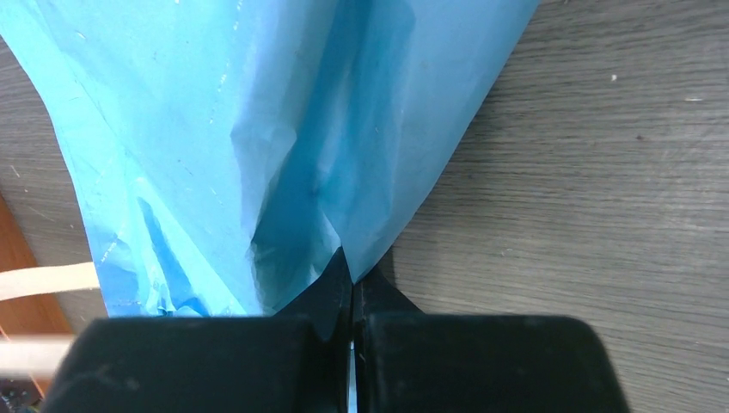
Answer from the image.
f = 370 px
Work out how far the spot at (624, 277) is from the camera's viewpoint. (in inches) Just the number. 5.3
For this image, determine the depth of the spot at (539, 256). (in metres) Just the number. 0.145
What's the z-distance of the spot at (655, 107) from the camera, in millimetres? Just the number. 109
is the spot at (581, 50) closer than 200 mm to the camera Yes
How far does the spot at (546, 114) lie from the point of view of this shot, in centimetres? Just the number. 12.2
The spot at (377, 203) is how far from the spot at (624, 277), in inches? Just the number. 3.8
